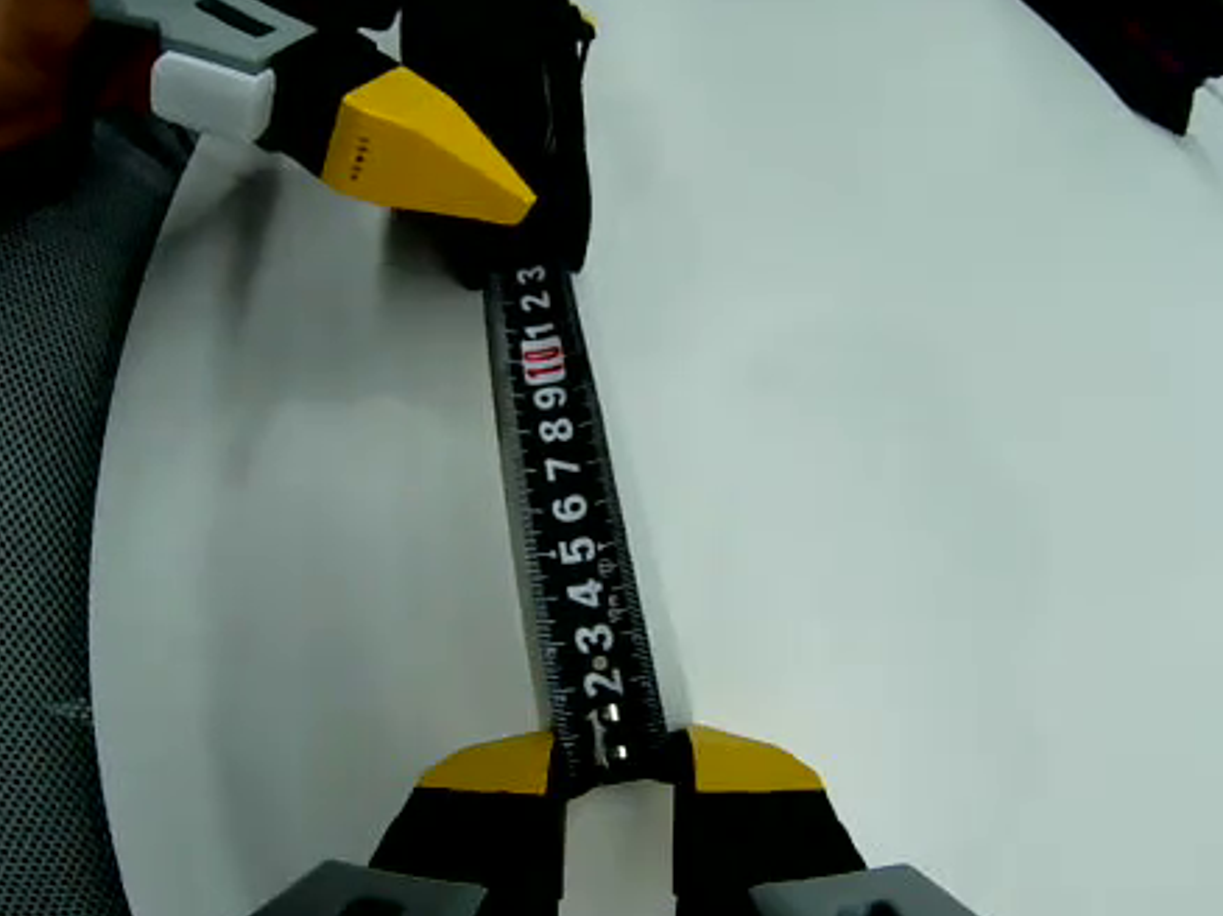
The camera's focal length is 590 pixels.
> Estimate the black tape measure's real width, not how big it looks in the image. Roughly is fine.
approximately 2 cm
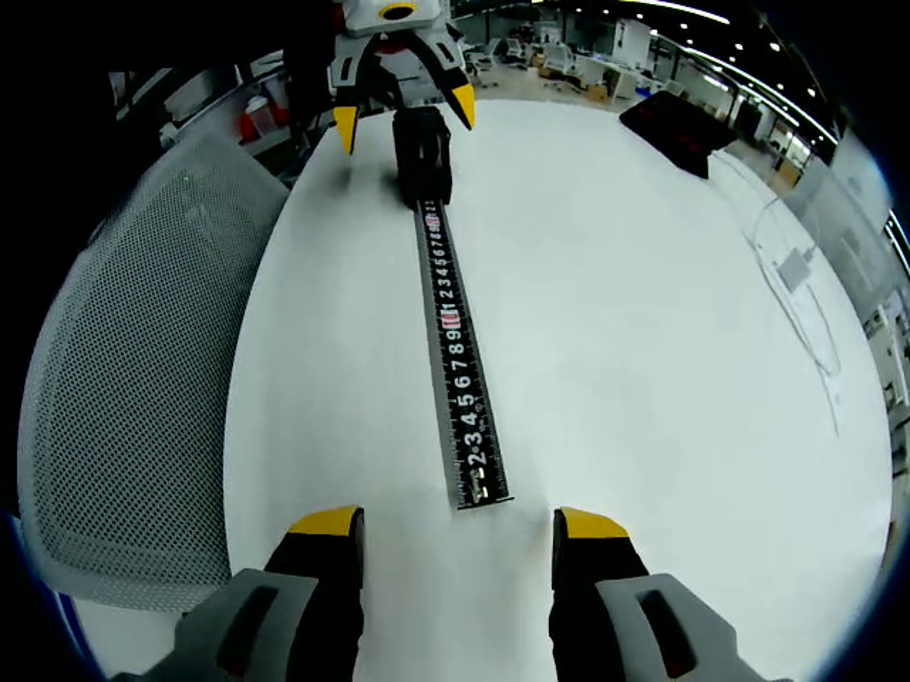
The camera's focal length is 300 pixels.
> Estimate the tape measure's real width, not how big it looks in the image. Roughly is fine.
approximately 3 cm
